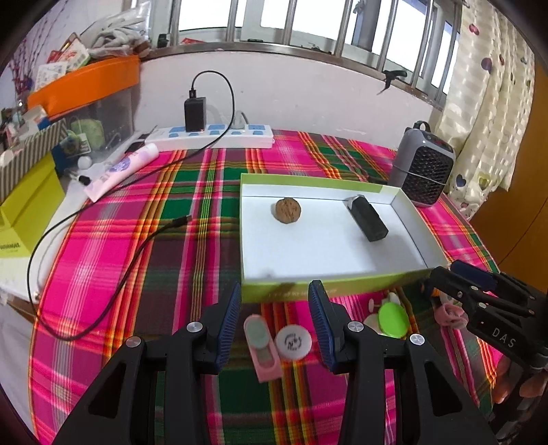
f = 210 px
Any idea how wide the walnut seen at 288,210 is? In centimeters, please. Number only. 3.2
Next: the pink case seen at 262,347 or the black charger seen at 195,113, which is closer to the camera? pink case
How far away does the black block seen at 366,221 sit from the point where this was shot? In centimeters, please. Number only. 24.4
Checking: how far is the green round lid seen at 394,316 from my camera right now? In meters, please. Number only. 0.145
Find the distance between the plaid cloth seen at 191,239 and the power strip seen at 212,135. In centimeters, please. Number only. 23.4
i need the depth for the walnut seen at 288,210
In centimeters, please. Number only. 22.9
